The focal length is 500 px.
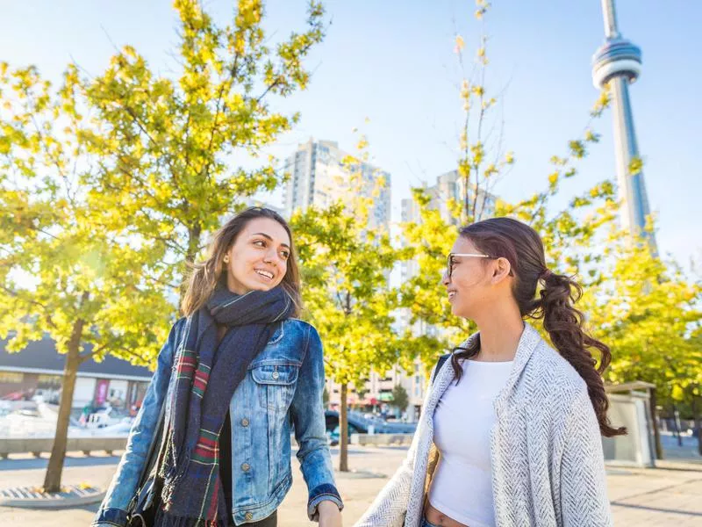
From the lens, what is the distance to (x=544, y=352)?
6.72 feet

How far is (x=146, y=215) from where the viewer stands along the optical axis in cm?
774

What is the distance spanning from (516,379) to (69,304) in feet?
28.3

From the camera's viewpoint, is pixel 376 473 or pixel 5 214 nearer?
pixel 5 214

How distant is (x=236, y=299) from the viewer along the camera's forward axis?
2.23 meters

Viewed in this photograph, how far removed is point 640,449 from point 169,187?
17.2 metres

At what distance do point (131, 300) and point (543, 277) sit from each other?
6.88 metres

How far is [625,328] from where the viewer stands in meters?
14.5

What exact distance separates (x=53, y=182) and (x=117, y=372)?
4956 centimetres

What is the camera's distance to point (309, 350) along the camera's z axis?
224 cm

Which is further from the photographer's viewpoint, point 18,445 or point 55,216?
point 18,445

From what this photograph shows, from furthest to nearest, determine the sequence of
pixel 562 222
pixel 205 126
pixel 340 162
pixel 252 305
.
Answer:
pixel 340 162
pixel 562 222
pixel 205 126
pixel 252 305

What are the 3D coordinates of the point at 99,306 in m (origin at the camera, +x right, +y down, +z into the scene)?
(-4.31, 0.74, 8.53)

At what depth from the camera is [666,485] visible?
12141 mm

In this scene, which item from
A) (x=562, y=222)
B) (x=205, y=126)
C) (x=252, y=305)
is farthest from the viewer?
(x=562, y=222)

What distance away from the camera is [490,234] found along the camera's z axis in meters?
2.38

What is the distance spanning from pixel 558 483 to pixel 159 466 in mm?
1547

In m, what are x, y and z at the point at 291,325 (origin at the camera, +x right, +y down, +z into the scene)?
(-0.27, 0.29, 2.29)

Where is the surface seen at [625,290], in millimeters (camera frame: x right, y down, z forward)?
(8291, 809, 15055)

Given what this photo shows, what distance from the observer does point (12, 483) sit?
31.9 ft

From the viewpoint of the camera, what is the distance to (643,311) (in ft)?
49.9

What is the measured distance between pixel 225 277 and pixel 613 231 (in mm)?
16816

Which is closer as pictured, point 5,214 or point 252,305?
point 252,305
